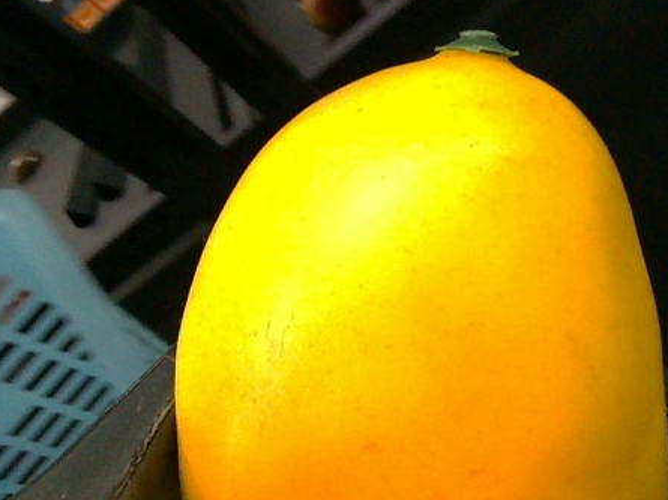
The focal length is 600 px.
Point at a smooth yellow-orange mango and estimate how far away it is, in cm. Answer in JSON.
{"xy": [425, 337], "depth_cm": 6.1}
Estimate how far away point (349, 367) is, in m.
0.061
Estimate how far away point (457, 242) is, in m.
0.062
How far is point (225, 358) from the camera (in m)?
0.067
